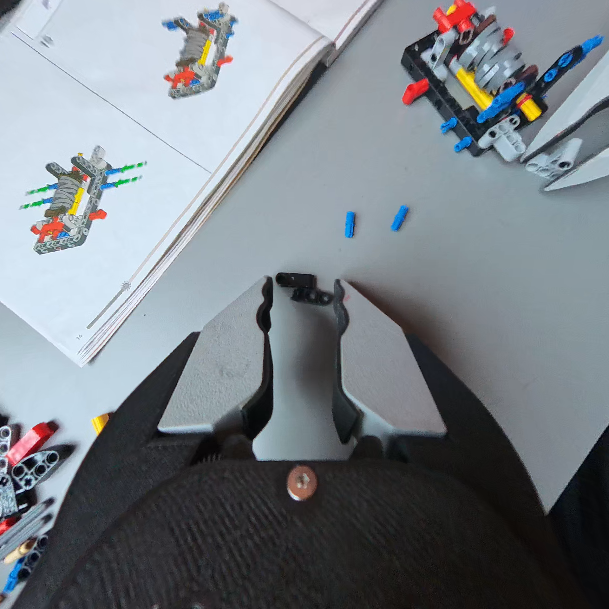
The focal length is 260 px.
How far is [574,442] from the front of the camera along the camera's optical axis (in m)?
0.146

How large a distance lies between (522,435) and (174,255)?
0.233m

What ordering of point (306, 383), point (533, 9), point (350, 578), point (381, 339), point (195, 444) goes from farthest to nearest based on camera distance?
point (533, 9)
point (306, 383)
point (381, 339)
point (195, 444)
point (350, 578)

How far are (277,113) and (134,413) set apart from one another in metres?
0.181

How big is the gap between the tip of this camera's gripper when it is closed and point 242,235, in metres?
0.051

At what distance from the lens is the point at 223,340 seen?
0.294ft

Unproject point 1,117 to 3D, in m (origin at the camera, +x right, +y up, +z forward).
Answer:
(-0.204, 0.126, 0.172)

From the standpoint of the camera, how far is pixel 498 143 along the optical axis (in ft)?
0.524

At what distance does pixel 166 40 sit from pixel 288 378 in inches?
9.54

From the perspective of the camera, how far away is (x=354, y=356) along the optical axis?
0.084m

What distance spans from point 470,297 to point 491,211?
0.195ft

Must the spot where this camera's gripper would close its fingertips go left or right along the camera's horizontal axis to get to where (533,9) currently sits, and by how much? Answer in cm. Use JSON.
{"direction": "right", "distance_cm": 16.8}

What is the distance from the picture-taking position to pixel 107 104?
0.565 ft

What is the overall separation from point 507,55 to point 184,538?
9.94 inches

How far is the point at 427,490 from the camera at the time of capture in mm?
49

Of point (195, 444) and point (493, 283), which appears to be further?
point (493, 283)

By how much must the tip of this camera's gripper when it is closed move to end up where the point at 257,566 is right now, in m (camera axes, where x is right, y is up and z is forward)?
(-0.007, -0.056, -0.112)

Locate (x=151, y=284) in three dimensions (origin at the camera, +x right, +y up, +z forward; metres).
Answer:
(-0.095, 0.013, 0.159)

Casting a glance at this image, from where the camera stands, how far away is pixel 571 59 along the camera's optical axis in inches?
5.38

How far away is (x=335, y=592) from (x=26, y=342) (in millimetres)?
208

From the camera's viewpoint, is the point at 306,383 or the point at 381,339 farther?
the point at 306,383

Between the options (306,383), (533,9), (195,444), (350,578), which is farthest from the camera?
(533,9)

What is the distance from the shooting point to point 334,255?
6.39 inches

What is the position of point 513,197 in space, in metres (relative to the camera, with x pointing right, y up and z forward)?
(0.137, 0.070, 0.167)

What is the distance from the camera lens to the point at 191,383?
7.4cm

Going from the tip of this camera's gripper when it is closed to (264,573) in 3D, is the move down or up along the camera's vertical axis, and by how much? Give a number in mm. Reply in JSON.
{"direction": "down", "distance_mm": 57}

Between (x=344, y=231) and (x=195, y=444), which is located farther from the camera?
(x=344, y=231)
